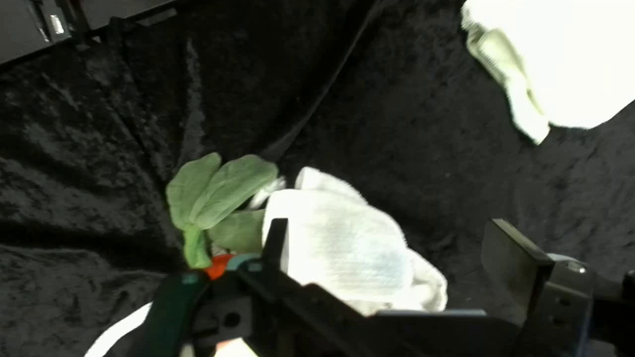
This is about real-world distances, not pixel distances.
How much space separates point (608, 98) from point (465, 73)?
121 millimetres

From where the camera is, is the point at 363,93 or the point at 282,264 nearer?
the point at 282,264

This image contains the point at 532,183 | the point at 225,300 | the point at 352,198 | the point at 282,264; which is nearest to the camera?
the point at 225,300

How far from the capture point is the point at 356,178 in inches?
14.27

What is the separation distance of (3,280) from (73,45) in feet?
0.829

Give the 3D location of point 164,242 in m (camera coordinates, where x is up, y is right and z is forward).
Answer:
(-0.062, -0.154, 0.365)

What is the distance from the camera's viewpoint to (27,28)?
1.365ft

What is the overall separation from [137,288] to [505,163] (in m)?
0.386

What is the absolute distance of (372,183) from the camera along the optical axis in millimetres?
362

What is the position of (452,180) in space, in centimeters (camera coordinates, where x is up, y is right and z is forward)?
(0.0, 13.2, 36.1)

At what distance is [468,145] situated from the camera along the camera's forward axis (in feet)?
1.180

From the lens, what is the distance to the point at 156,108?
36.4cm

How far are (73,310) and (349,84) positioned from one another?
1.179ft

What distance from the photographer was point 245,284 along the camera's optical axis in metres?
0.108

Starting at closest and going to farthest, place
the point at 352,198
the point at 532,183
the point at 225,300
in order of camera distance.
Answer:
1. the point at 225,300
2. the point at 352,198
3. the point at 532,183

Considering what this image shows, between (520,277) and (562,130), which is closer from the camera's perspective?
(520,277)

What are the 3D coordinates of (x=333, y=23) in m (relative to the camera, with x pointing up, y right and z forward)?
(0.155, 0.014, 0.359)

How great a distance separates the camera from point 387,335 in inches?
3.00

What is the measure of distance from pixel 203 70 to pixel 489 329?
0.347 meters

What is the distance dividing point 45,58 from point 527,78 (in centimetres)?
47.1

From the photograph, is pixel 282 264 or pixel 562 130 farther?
pixel 562 130

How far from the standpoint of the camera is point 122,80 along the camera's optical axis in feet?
1.195

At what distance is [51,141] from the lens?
1.208 feet
